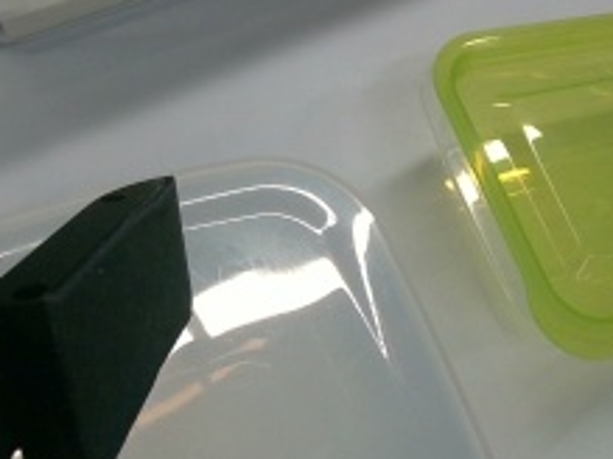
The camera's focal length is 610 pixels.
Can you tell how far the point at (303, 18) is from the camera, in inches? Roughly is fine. Roughly 10 in
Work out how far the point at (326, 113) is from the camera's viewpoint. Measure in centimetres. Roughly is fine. Roughly 24 cm
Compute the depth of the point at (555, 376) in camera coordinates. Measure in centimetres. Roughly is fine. Roughly 20 cm
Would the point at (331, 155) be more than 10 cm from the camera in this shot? Yes
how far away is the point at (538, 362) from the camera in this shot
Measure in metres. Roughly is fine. Roughly 0.20 m
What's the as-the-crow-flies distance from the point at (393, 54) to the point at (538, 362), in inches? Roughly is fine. Roughly 5 in
